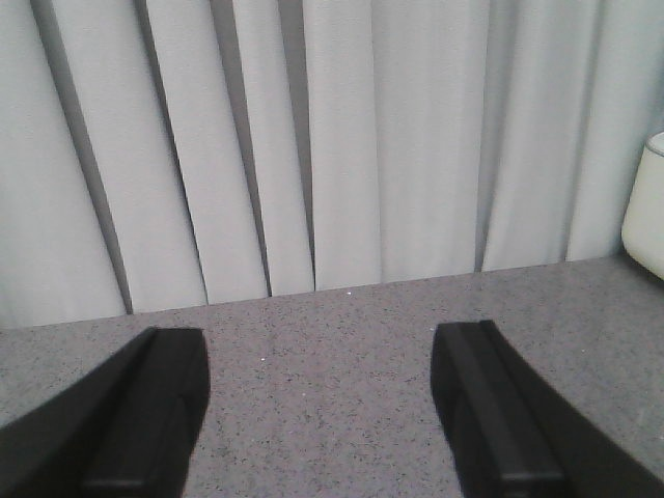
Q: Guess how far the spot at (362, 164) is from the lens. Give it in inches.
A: It's about 24.4 in away.
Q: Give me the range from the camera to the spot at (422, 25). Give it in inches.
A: 22.8 in from the camera.
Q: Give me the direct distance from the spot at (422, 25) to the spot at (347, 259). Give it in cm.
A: Just about 29.6 cm.
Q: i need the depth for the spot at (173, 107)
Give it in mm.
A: 551 mm, roughly.
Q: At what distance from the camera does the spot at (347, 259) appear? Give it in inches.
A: Around 26.5 in.
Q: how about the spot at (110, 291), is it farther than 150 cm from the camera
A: no
